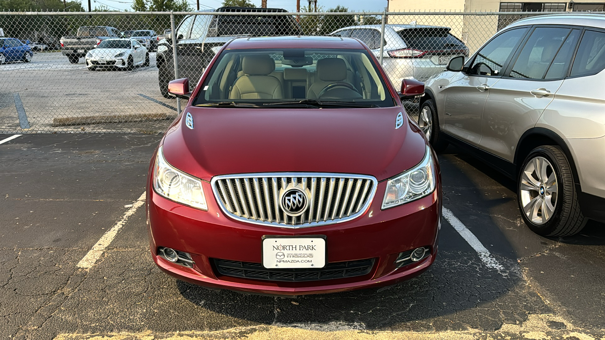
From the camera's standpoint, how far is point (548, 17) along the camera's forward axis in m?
4.38

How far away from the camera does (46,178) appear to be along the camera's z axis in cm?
537

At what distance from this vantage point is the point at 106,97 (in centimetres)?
1230

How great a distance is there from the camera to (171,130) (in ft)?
10.7

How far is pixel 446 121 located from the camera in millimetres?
5812

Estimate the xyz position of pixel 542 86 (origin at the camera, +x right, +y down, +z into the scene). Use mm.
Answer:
(1891, -658, 3895)

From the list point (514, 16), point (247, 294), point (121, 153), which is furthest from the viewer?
point (514, 16)

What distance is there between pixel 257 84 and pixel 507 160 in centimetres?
231

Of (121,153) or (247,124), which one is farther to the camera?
(121,153)

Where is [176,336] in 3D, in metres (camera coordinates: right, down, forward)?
(-0.66, 0.88, 2.60)

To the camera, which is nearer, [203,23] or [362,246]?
[362,246]

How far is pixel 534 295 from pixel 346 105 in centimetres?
174

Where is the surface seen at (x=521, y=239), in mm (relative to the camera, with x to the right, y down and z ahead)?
(1705, 544, 3846)

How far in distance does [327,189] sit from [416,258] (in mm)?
663

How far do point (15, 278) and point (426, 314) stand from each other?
258 centimetres

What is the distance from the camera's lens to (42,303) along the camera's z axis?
113 inches

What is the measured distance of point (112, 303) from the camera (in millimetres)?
2898

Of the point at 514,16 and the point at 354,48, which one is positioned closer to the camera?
the point at 354,48

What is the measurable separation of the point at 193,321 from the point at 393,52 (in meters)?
7.03

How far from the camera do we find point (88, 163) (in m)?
6.01

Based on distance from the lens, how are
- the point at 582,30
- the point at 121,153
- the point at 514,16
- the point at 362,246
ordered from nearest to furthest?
the point at 362,246 < the point at 582,30 < the point at 121,153 < the point at 514,16

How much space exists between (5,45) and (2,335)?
82.2 ft

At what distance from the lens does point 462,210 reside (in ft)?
14.7
